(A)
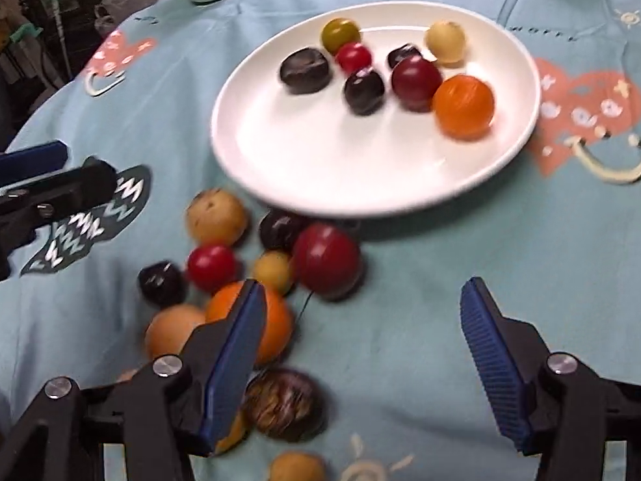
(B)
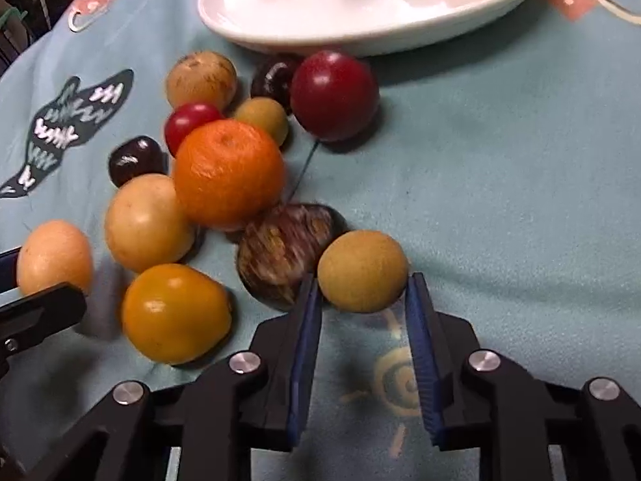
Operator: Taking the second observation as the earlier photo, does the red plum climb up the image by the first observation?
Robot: no
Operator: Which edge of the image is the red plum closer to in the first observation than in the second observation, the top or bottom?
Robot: bottom
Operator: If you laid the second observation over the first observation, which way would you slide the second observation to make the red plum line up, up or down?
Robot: down
